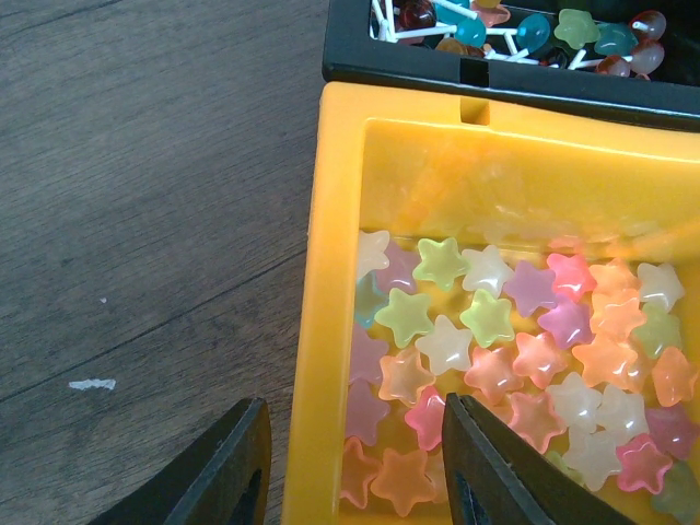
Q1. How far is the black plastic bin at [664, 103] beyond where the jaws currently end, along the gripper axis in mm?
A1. 40mm

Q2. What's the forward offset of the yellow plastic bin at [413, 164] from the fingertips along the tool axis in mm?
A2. 43mm

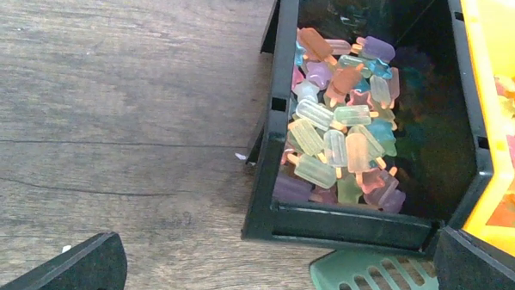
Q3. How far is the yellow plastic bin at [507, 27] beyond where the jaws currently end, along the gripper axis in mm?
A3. 185mm

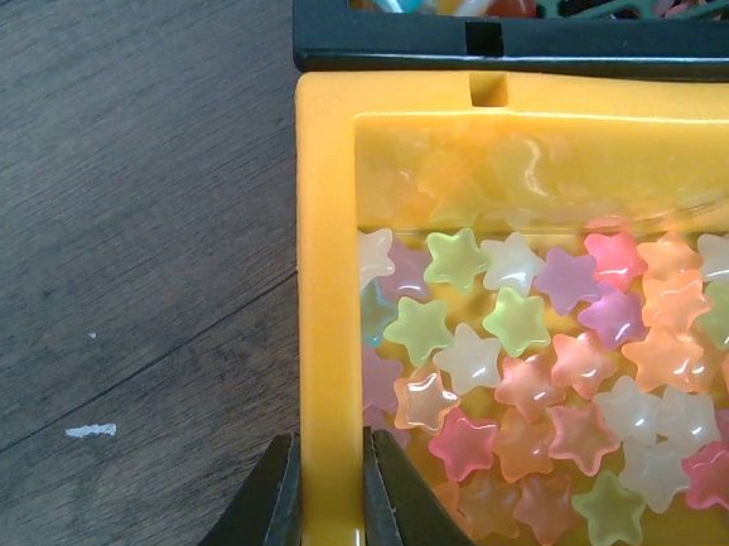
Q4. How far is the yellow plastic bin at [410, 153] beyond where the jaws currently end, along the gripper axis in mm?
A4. 31mm

